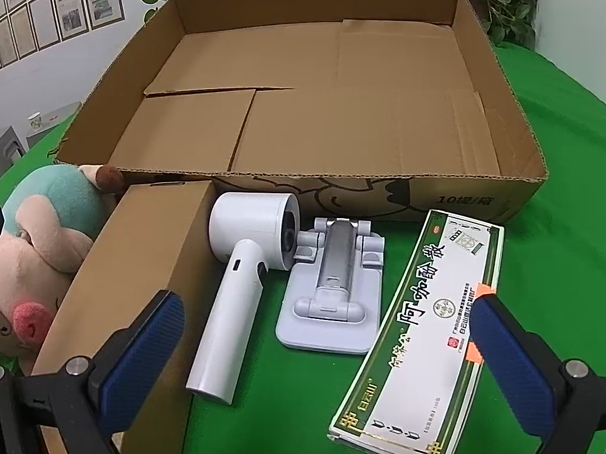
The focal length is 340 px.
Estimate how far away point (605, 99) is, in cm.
55.2
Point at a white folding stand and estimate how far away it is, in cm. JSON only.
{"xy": [330, 310], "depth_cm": 20.3}
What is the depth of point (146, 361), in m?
0.08
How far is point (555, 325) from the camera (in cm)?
19.5
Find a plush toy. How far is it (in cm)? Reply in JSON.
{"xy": [50, 225], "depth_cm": 19.5}
